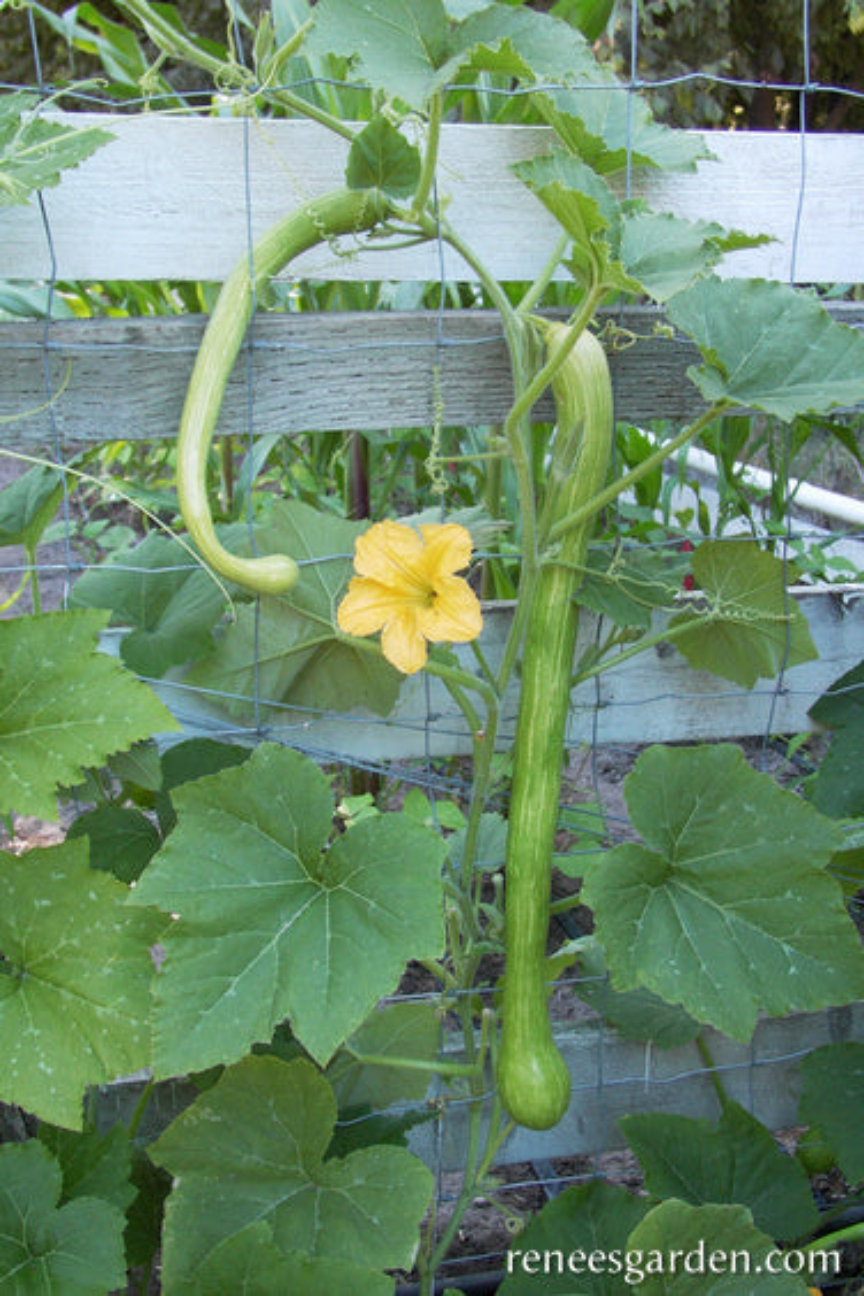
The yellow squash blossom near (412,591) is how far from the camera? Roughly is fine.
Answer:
Maybe 127 centimetres.
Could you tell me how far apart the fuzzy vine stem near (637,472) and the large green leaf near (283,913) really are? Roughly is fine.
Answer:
Just about 43 centimetres.
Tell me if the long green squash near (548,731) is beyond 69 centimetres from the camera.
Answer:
yes
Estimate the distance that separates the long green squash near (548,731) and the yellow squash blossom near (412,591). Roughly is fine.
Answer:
Around 18 centimetres.
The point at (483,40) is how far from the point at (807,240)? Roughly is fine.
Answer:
About 40 centimetres.
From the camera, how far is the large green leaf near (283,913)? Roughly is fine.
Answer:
It's about 124 centimetres away.
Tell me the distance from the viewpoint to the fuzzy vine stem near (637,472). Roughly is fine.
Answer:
It's about 126 centimetres away.
